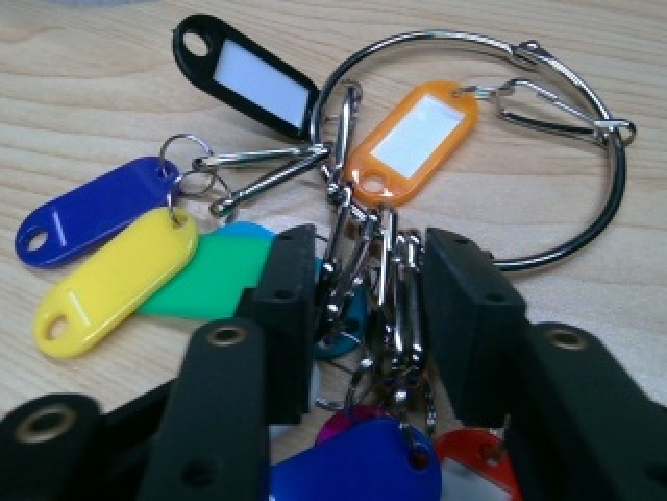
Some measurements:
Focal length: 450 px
How long does the yellow tag at (x=124, y=274) measure from end to end? Measure in cm.
I'd guess 4.7 centimetres.
How long is it, the blue tag at (x=78, y=222)? Measure in cm.
Maybe 4.7 centimetres.
In three-dimensional space, how far apart are the yellow tag at (x=124, y=274) and the orange tag at (x=420, y=132)? Measure in cm.
Around 8.9 centimetres.
Depth of the orange tag at (x=420, y=132) from the viewer? Measure in cm.
13.2 centimetres from the camera.
